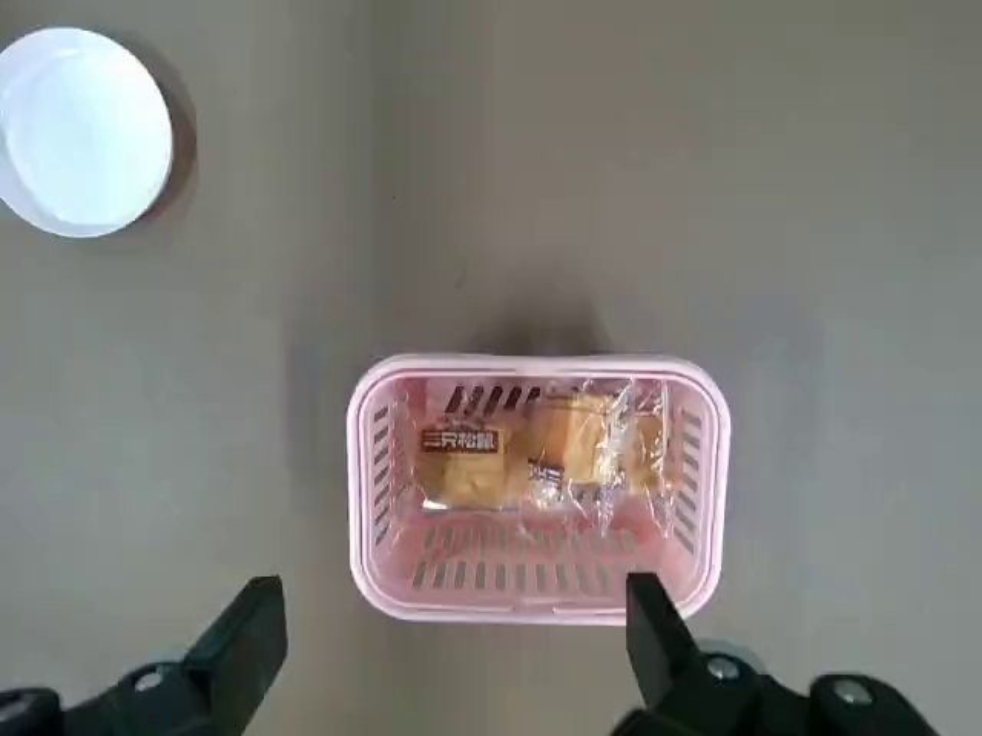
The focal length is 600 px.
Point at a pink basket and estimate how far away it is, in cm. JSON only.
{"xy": [537, 577], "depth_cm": 49.8}
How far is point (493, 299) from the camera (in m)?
0.566
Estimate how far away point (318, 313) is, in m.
0.574
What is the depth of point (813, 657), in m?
0.598
